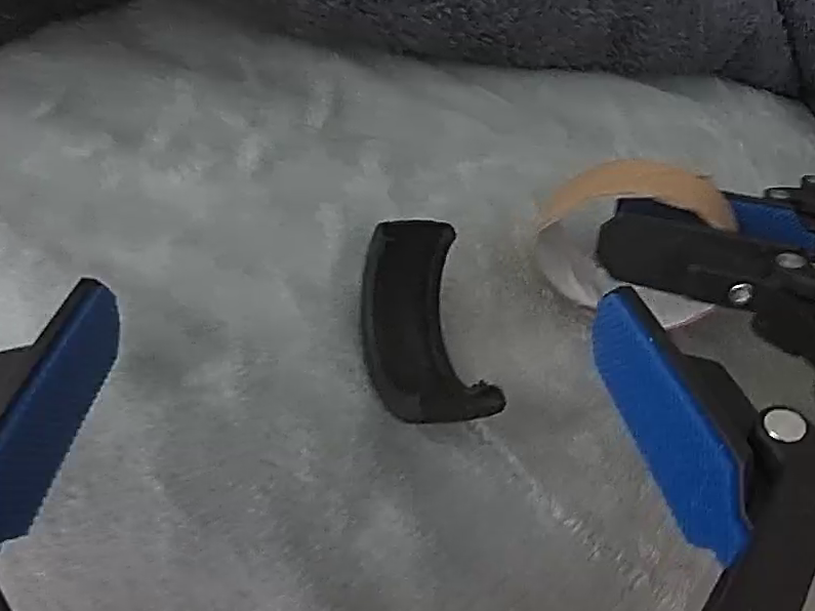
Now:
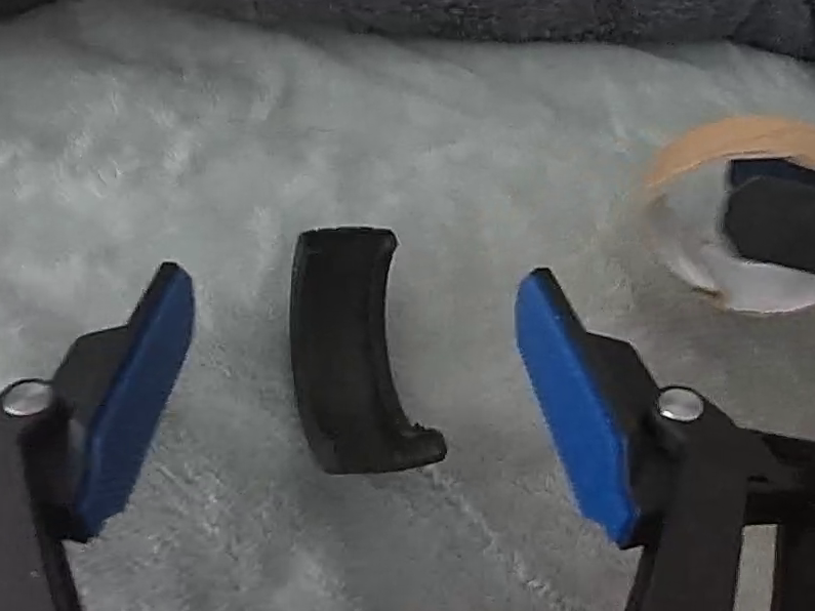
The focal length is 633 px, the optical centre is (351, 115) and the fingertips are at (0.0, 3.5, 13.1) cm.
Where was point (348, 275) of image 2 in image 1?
[412, 261]
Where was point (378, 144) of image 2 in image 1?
[422, 152]
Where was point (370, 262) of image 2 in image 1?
[431, 251]
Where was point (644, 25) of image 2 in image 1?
[644, 59]
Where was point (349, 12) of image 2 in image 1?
[395, 36]
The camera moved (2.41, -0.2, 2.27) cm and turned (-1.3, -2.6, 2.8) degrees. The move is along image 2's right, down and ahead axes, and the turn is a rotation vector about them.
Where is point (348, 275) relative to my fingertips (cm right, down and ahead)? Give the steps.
In image 1: (412, 261)
Lens distortion: small
Without the rotation = (412, 261) rotated by (1.3, 2.6, -2.8) degrees = (447, 243)
Parallax in x = 447 − 348 = 99 px
Pixels from centre = 447 − 351 = 96 px
Depth = (focal length × move right − pixels from centre × move ahead) ÷ parallax = (633 × 2.41 − 96 × 2.27) ÷ 99 = (1525.53 − 217.92) ÷ 99 = 1307.61 ÷ 99 = 13.2 cm
Right of the camera = (x − centre x) × depth ÷ focal length = (348 − 351) × 13.2 ÷ 633 = -0.1 cm
Down from the camera = (y − centre y) × depth ÷ focal length = (275 − 115) × 13.2 ÷ 633 = 3.3 cm
Offset = (right, down, depth) − fingertips = (-0.1, 3.3, 13.2) − (0.0, 3.5, 13.1) = (-0.1, -0.2, 0.1) cm
Is that point where the fingertips would close? yes
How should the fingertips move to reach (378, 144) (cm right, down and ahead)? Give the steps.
In image 1: (422, 152)
Lens distortion: small
Without the rotation = (422, 152) rotated by (1.3, 2.6, -2.8) degrees = (453, 134)
Parallax in x = 453 − 378 = 75 px
Pixels from centre = 453 − 351 = 102 px
Depth = (focal length × move right − pixels from centre × move ahead) ÷ parallax = (633 × 2.41 − 102 × 2.27) ÷ 75 = (1525.53 − 231.54) ÷ 75 = 1293.99 ÷ 75 = 17.3 cm
Right of the camera = (x − centre x) × depth ÷ focal length = (378 − 351) × 17.3 ÷ 633 = 0.7 cm
Down from the camera = (y − centre y) × depth ÷ focal length = (144 − 115) × 17.3 ÷ 633 = 0.8 cm
Offset = (right, down, depth) − fingertips = (0.7, 0.8, 17.3) − (0.0, 3.5, 13.1) = (0.7, -2.7, 4.2) cm
Is that point where the fingertips would close? no
